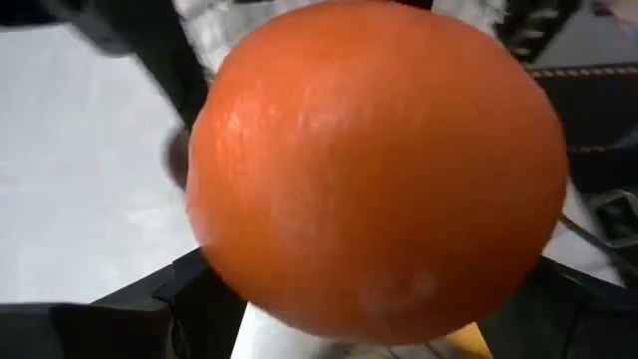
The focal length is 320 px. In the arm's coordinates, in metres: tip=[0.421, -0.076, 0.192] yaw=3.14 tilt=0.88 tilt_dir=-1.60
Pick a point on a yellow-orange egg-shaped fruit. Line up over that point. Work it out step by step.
Yellow-orange egg-shaped fruit: pixel (377, 175)
Spot straight below the gripper: (351, 238)
Gap right in the picture ≈ -0.001 m
Gap up in the picture ≈ -0.006 m, after correcting for the viewing angle (in raw pixels, the point is above the landing spot)
Picture right, in the arm's axes = (cos(yaw), sin(yaw)) = (cos(3.14), sin(3.14)) = (-1.000, 0.002)
Picture up, in the arm's axes = (-sin(yaw), cos(yaw)) = (-0.002, -1.000)
Move = gap right * picture right + gap up * picture up = -0.001 * (-1.000, 0.002) + (-0.006) * (-0.002, -1.000) = (0.001, 0.006) m
New position = tip + move = (0.421, -0.076) + (0.001, 0.006) = (0.422, -0.070) m
Length of the move = sqrt(0.001^2 + 0.006^2) = 0.006 m
Lined up already (within 0.02 m)? 0.006 < 0.02, so yes
